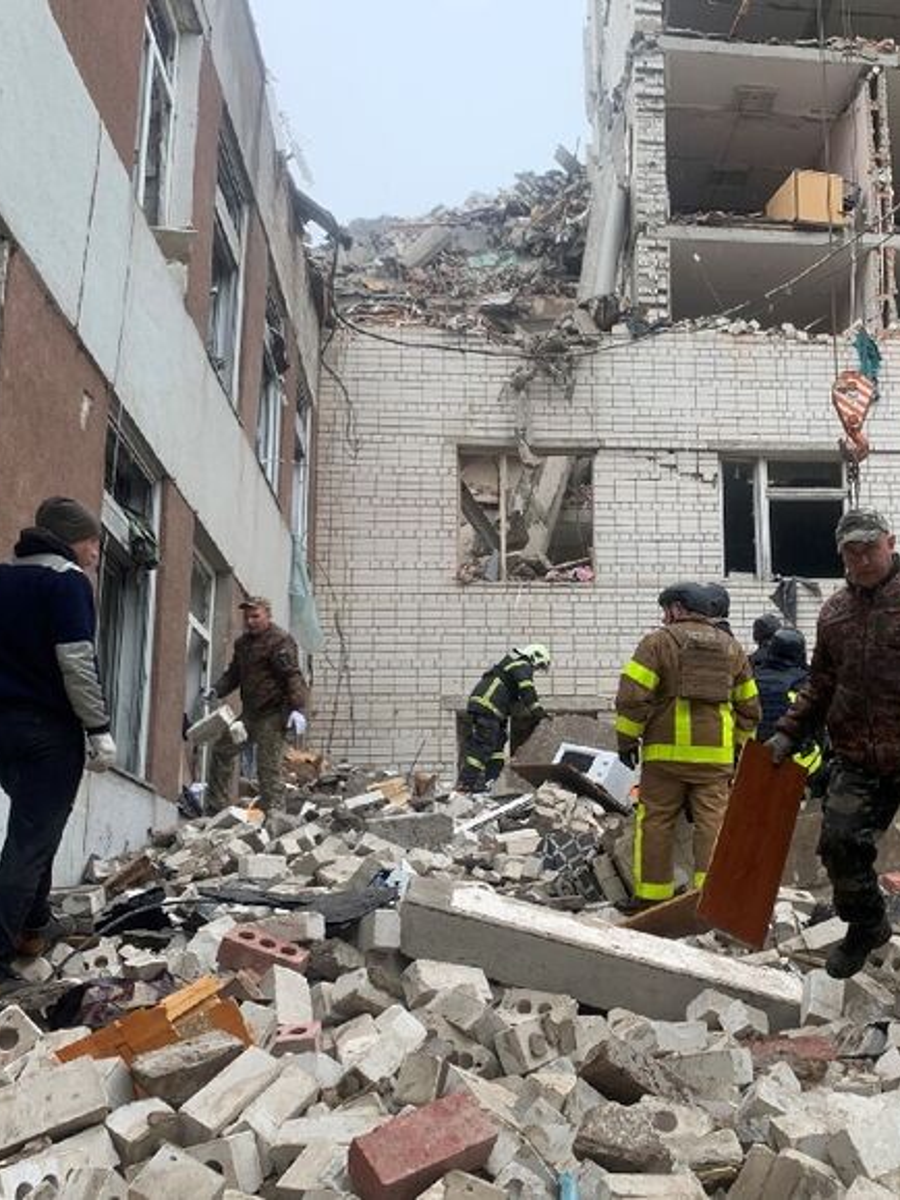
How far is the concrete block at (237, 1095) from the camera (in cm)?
331.1
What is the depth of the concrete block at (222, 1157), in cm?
299.4
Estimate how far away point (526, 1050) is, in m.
3.949
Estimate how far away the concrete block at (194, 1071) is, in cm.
341.6
